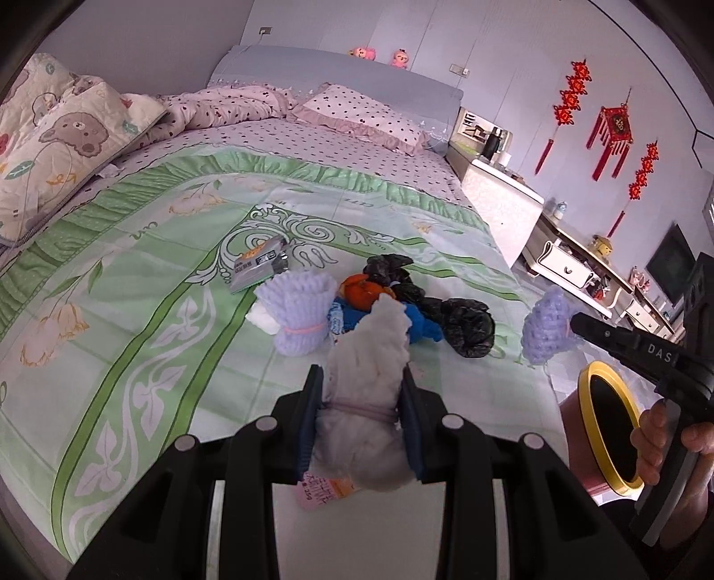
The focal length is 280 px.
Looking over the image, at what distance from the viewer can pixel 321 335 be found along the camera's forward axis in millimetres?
261

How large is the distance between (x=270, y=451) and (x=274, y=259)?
0.262 m

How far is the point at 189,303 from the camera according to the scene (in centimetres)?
26.9

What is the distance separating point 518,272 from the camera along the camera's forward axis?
1806 mm

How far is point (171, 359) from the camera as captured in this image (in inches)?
8.42

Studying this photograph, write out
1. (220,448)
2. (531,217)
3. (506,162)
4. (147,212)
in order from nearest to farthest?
(220,448) → (147,212) → (531,217) → (506,162)

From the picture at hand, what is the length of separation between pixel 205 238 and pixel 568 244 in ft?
7.549

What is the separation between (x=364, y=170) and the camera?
841 millimetres

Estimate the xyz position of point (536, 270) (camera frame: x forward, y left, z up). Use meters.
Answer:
(1.816, -1.413, 0.268)

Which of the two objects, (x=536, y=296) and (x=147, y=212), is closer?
(x=147, y=212)

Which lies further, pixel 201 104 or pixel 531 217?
pixel 531 217

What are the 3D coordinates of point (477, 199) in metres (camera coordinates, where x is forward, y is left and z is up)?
(1.153, -0.576, 0.499)

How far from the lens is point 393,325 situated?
11.7 cm

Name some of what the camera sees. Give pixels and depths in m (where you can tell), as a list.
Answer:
- headboard [335,74]: 1.465 m
- blue wrapper [415,326]
- orange peel [364,292]: 0.324 m
- white foam net [371,379]

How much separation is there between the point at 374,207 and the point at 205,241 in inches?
14.86

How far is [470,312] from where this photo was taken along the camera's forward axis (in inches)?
12.15

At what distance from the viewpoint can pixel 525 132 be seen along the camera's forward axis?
1690 mm

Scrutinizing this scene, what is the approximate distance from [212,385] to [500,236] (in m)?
1.404
